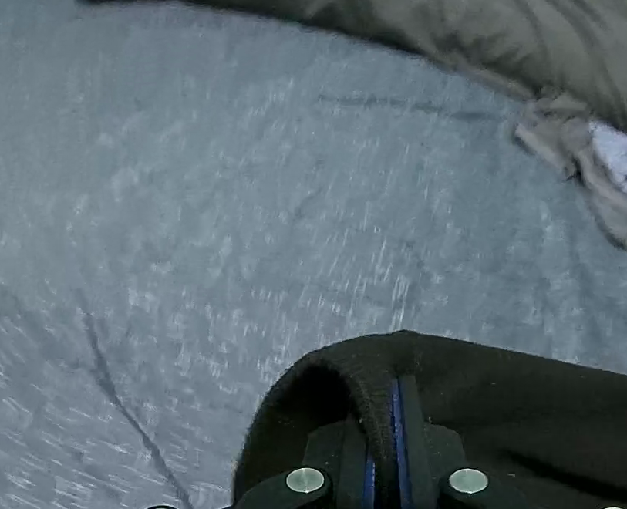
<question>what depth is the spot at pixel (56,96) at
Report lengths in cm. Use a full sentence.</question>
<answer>The estimated depth of the spot at pixel (56,96) from the camera is 47 centimeters.</answer>
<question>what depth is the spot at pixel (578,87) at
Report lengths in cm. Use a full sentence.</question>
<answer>The estimated depth of the spot at pixel (578,87) from the camera is 60 centimeters.</answer>
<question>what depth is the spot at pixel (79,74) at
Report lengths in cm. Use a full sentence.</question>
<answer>The estimated depth of the spot at pixel (79,74) from the camera is 50 centimeters.</answer>
